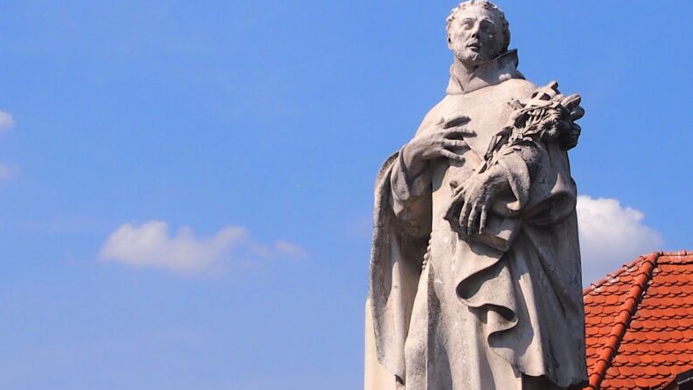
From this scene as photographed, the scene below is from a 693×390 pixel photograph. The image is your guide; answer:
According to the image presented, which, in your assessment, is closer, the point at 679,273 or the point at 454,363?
the point at 454,363

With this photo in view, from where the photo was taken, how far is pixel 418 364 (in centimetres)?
886

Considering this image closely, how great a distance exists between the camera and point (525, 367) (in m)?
8.63

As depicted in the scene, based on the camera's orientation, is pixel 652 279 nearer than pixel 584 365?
No

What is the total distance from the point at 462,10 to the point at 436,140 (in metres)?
0.72

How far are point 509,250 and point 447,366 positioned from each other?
61cm

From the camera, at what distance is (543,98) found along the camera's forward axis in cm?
899

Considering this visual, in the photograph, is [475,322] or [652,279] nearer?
[475,322]

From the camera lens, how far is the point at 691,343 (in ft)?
87.9

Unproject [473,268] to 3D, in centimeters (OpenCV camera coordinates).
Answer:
(58, 34, 879)

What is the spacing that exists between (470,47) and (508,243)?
3.63 ft

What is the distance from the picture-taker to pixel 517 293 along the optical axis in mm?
8758

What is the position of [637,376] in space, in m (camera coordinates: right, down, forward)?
(3.96, 2.48, 25.84)

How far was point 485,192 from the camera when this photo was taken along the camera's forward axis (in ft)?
28.6

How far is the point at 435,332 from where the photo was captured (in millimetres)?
8873

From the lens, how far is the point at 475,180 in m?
8.79

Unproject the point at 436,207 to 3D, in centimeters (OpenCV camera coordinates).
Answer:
(43, 6, 911)

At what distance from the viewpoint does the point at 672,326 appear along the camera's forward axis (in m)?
27.2

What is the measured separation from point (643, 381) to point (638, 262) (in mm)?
3479

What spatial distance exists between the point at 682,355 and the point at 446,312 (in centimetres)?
1818

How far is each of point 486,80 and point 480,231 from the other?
3.10ft
